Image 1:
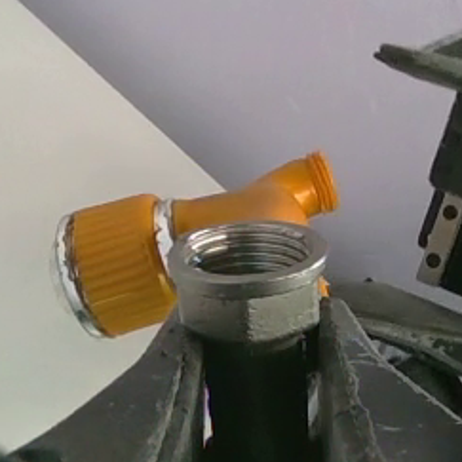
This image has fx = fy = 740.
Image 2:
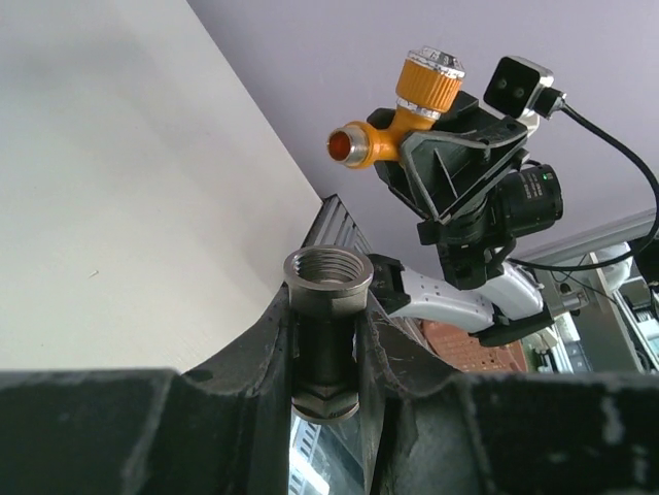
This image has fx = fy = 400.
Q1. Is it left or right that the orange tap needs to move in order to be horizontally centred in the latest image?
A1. left

